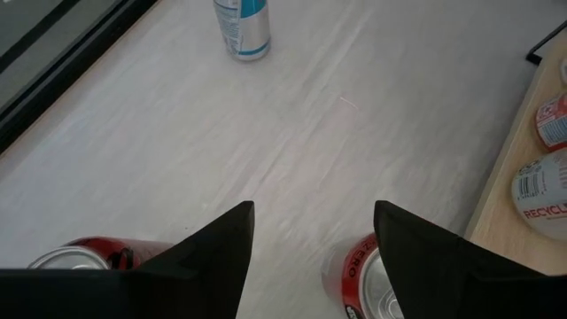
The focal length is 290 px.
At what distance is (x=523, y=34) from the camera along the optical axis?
33.8 cm

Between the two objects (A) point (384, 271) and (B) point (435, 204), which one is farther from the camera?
(B) point (435, 204)

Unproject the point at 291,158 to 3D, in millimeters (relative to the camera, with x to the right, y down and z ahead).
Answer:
(6, -4, 293)

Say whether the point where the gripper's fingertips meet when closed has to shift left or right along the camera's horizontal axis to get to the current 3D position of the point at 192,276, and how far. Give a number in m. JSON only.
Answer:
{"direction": "left", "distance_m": 0.028}

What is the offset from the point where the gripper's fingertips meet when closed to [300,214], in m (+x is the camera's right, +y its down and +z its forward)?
(0.004, 0.031, 0.166)

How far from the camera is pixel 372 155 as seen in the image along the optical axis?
29.4 centimetres

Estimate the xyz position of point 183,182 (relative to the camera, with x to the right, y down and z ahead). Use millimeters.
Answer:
(-102, 21, 286)

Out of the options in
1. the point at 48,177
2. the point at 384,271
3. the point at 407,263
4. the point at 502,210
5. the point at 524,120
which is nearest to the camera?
the point at 407,263

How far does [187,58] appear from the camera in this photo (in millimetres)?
330

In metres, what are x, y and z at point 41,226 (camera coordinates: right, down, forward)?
(-0.236, 0.062, 0.273)

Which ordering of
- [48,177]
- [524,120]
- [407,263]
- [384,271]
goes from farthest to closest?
[48,177]
[524,120]
[384,271]
[407,263]

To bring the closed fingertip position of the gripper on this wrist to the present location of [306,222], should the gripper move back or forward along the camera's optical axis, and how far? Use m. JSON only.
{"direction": "forward", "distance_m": 0.164}

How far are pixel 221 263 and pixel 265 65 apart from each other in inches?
11.50

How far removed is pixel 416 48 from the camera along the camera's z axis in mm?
333

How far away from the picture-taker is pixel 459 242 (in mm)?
71

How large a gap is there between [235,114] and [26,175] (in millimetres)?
220

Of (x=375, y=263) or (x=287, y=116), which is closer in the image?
(x=375, y=263)

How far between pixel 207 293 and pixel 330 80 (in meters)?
0.294

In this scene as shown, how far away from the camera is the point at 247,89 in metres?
0.318

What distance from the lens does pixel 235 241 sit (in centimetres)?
7.8

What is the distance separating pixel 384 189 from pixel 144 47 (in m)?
0.314

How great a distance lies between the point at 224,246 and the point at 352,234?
0.219 m

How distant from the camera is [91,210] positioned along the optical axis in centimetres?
27.8

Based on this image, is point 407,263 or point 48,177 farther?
point 48,177

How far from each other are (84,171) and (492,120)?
1.412ft

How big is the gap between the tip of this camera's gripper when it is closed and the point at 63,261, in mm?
133

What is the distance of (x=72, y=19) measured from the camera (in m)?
1.379
